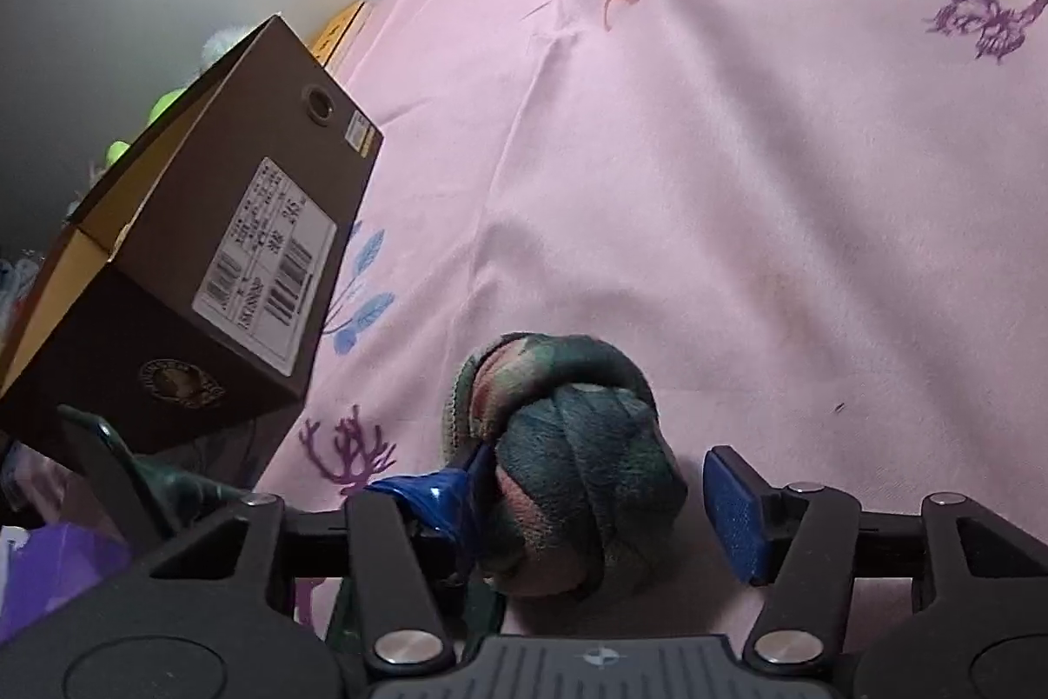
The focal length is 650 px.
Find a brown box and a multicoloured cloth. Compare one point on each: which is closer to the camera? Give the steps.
Brown box: pixel (172, 313), depth ~ 22.7 cm
Multicoloured cloth: pixel (593, 489), depth ~ 11.7 cm
Comparison: 11.7 < 22.7
Answer: multicoloured cloth
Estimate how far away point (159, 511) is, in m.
0.094
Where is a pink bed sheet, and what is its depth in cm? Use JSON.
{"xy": [916, 196], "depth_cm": 17.8}
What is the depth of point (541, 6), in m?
0.391
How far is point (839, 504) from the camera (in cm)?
8.9
